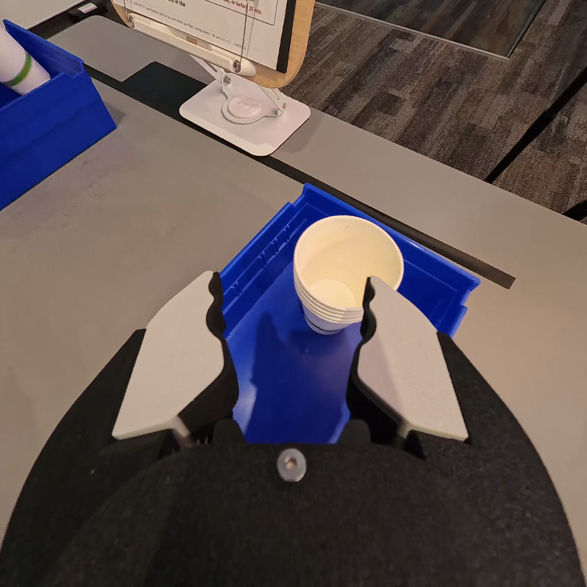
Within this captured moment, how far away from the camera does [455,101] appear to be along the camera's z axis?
1610 millimetres

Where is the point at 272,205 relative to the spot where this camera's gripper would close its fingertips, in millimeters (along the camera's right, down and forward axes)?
(-33, -135, 262)

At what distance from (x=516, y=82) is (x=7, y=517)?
285.8cm

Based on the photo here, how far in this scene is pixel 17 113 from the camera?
1.155ft

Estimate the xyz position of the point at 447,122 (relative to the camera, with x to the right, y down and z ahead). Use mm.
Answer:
(958, -1060, 1529)

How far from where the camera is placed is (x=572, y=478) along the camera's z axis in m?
0.266

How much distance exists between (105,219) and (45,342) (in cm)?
19.8

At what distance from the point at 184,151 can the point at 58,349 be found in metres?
0.372

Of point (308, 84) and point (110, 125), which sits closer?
point (110, 125)

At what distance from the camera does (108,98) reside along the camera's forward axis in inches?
19.89

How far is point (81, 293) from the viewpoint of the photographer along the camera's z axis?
34.8cm

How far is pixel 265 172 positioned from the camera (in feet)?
1.415

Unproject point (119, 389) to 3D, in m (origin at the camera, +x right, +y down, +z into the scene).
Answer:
(-0.047, 0.026, 0.066)

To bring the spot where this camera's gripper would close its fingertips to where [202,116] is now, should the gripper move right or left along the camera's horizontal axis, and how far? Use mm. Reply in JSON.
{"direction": "left", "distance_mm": 177}

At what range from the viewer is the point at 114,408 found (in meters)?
0.062

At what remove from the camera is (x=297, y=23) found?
269 mm

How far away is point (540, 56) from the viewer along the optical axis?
70.86 inches

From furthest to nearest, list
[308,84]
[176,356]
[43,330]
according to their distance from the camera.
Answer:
[308,84], [43,330], [176,356]

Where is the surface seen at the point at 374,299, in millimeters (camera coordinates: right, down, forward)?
(34, 3, 103)

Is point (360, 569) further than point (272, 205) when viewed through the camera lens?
No

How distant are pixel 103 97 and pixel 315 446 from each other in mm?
743

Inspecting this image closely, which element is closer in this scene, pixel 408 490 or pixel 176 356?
pixel 408 490

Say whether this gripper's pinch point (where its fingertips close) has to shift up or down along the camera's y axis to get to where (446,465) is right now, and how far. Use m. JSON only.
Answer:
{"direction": "down", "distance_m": 0.047}

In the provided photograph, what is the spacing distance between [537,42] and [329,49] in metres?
1.585

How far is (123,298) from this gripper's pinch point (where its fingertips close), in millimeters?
312

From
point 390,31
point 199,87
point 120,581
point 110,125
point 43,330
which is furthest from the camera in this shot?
point 390,31

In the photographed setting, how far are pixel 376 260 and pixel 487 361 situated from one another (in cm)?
22.1
